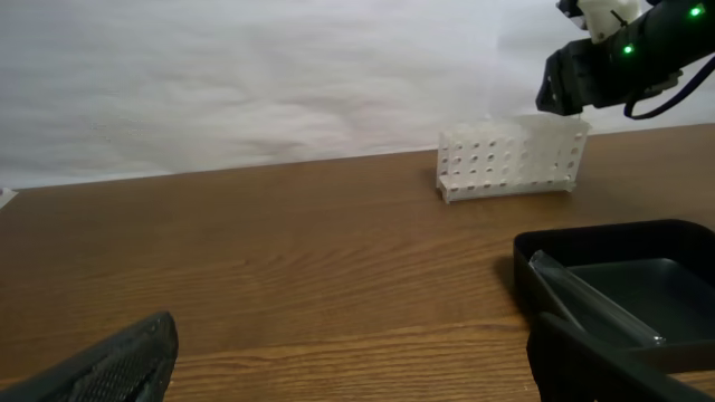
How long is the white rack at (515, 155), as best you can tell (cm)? Approx. 18.5 cm
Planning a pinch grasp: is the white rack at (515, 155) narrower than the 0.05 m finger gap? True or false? False
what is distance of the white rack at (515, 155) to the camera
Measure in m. Approx. 0.463 m
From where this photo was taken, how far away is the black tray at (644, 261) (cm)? Approx. 36.1 cm
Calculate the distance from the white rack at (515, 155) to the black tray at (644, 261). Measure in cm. Approx. 17.8 cm
